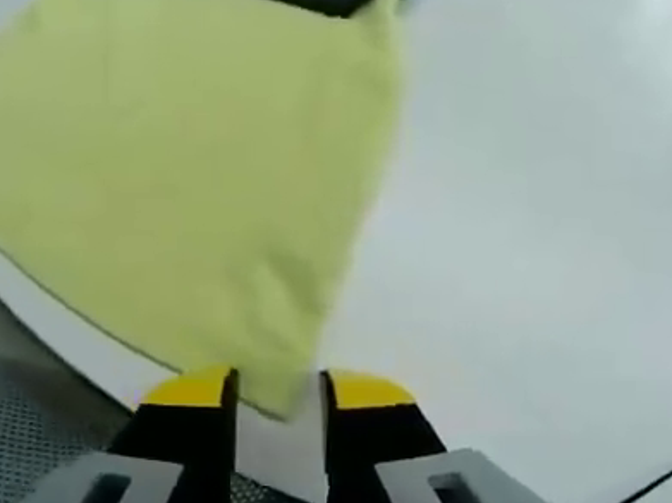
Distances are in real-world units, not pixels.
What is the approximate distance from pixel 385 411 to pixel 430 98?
5.64 inches

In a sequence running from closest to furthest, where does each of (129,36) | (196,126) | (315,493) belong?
(315,493), (196,126), (129,36)

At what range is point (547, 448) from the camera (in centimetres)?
11.6

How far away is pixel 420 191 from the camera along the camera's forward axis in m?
0.149

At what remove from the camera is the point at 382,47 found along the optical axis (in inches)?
6.79

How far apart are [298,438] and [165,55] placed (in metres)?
0.207

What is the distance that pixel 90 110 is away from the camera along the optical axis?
15.8 centimetres

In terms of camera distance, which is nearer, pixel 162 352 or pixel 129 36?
pixel 162 352

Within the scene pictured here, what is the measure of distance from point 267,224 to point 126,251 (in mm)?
62

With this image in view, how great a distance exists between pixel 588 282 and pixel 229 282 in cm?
15.7

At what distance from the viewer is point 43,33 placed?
0.612 ft

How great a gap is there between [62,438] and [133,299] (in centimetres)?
8.1

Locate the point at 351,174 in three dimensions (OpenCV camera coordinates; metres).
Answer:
(0.007, -0.032, 0.150)

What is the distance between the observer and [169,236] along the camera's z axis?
138 mm

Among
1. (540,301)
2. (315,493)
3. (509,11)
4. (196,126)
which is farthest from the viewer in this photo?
(509,11)

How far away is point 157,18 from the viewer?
0.610ft

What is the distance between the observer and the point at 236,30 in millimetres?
179

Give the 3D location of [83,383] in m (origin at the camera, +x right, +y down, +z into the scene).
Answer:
(-0.108, 0.063, 0.126)

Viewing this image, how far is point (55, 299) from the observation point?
12.6cm

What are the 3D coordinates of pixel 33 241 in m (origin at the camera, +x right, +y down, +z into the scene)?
(-0.146, -0.001, 0.133)

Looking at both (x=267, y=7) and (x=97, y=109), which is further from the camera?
(x=267, y=7)

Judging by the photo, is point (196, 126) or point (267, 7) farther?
point (267, 7)

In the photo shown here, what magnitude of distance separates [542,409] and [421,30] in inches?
8.12
